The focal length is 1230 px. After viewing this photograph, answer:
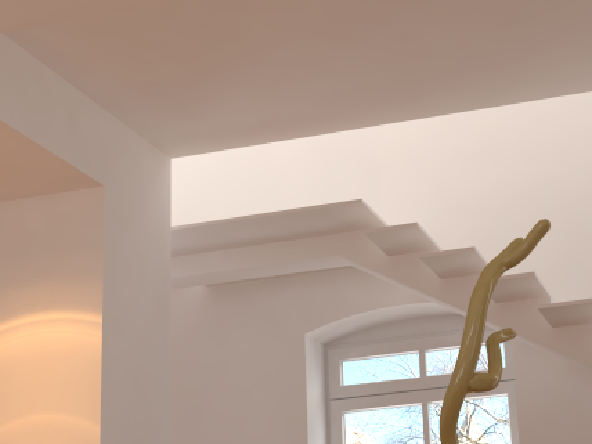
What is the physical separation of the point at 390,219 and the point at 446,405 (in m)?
7.00

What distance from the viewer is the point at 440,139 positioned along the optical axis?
7738 millimetres

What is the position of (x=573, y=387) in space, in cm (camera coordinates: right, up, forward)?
(160, -96, 696)

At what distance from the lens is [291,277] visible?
25.7 feet

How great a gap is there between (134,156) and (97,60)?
2.78 ft

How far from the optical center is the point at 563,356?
6400 millimetres

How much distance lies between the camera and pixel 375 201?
7.77 metres

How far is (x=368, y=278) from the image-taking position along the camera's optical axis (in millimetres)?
7635

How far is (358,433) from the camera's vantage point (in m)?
9.56

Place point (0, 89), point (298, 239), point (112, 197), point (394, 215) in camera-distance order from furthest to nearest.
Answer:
point (394, 215), point (298, 239), point (112, 197), point (0, 89)

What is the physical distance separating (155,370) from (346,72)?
1.82 m

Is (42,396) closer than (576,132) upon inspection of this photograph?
Yes

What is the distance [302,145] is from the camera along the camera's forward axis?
8079 millimetres

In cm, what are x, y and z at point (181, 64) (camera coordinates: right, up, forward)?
(-52, 73, 585)

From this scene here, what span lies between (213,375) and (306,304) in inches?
29.0

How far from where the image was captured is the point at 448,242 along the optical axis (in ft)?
24.6

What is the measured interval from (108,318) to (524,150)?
2.88m

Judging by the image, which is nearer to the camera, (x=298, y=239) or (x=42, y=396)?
(x=42, y=396)

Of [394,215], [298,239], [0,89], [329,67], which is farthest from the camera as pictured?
[394,215]

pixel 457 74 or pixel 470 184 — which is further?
pixel 470 184

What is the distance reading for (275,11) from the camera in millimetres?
5373

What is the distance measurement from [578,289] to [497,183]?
86cm

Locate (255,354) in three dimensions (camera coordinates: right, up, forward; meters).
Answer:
(-0.25, -0.83, 7.76)
